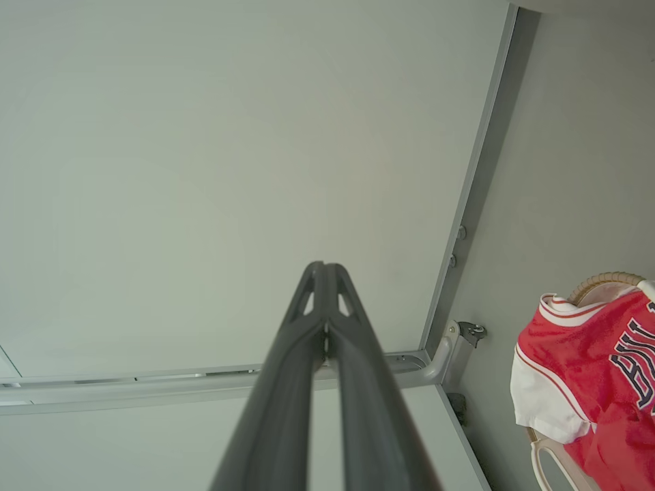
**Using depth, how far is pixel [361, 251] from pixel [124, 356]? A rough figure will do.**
721 mm

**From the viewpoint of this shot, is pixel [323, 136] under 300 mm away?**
no

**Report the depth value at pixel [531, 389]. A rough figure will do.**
477 mm

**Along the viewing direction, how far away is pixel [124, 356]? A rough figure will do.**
911 mm

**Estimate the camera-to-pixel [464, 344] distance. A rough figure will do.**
924 mm

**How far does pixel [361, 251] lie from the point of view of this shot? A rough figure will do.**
831 mm

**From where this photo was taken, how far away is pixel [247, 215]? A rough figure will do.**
740 mm

